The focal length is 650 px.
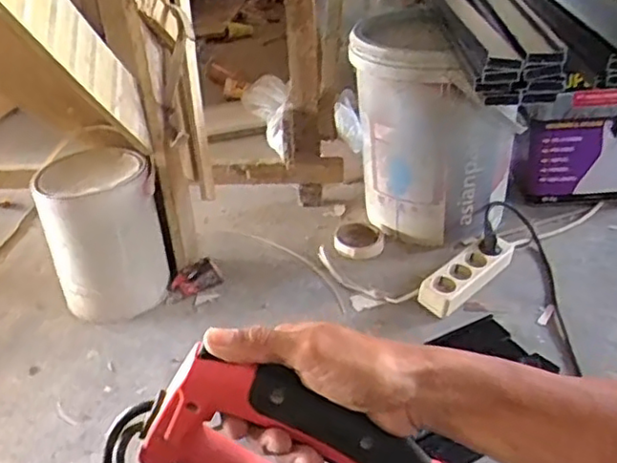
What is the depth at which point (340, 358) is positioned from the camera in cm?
37.6

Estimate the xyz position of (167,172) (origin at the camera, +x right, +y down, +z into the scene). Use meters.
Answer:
(-0.220, -0.093, 1.011)

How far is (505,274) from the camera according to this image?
104.4cm

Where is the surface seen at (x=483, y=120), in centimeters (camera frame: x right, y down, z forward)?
(28.1, -17.8, 102.1)

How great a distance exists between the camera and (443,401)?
397 millimetres

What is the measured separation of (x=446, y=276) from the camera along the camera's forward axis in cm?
102.5

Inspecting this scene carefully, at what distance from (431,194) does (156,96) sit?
482 mm

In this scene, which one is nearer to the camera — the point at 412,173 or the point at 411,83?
the point at 411,83

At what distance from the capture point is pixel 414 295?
1029mm

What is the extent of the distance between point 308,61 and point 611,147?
0.573m

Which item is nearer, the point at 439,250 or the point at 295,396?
the point at 295,396

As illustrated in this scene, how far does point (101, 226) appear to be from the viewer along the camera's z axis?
0.954m

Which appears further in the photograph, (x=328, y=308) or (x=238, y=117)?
(x=238, y=117)

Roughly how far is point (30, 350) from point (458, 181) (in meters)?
0.732

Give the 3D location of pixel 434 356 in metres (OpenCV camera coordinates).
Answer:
(0.077, 0.076, 0.397)

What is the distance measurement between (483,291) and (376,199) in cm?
26.4

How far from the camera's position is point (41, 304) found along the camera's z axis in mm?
1091

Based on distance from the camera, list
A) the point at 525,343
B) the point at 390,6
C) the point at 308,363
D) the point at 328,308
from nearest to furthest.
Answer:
1. the point at 308,363
2. the point at 525,343
3. the point at 328,308
4. the point at 390,6

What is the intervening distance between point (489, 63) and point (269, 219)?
23.75 inches

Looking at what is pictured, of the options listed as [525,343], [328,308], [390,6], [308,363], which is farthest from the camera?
[390,6]

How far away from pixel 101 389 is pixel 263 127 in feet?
2.761

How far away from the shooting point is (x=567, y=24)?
97.7 centimetres

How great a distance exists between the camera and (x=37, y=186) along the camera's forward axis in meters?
0.967
